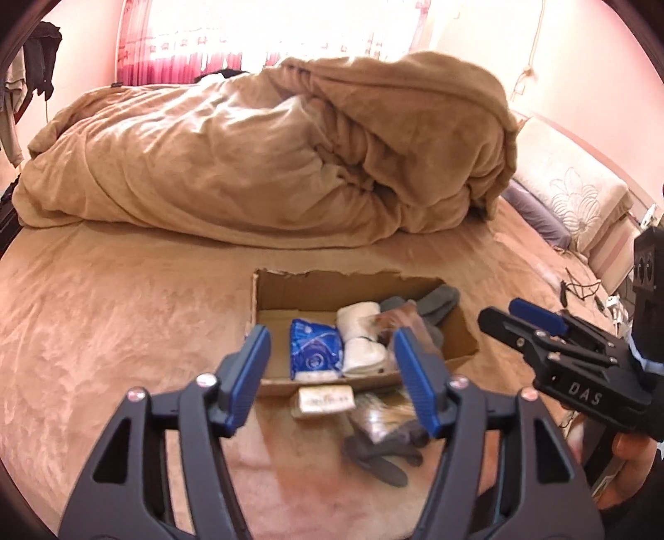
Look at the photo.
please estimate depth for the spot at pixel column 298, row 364 24.7 centimeters
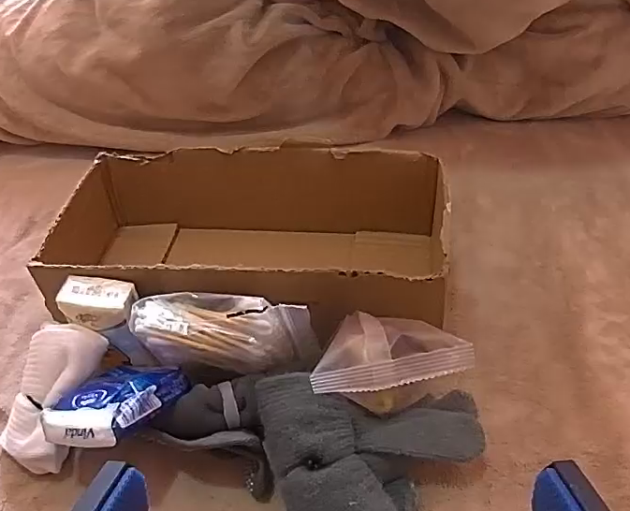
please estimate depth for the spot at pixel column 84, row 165 55.3 centimeters
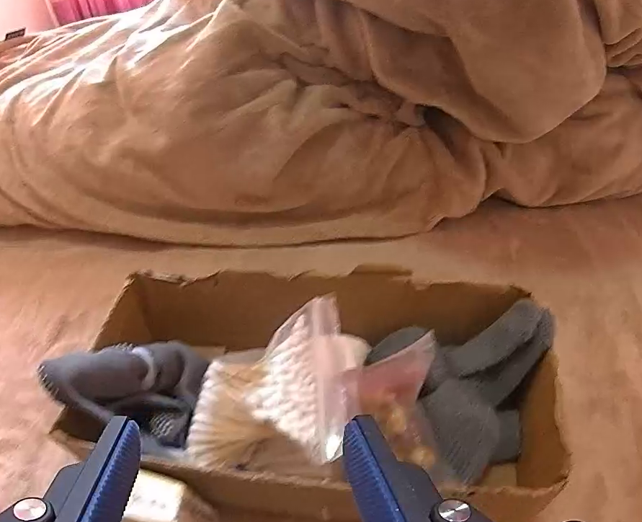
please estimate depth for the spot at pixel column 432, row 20 26.6 centimeters
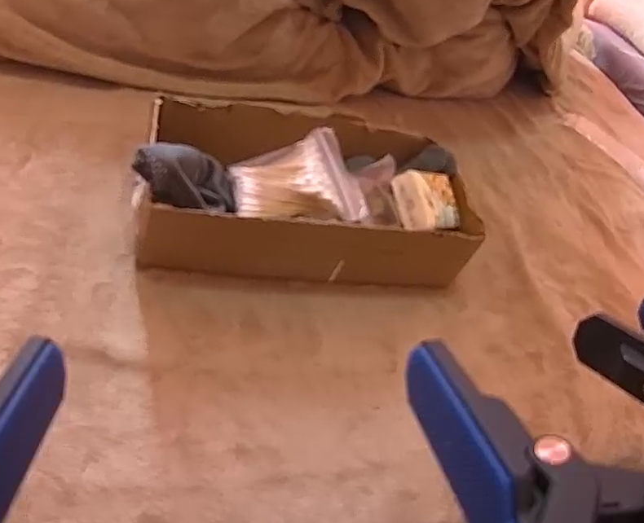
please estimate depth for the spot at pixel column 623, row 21 112.6 centimeters
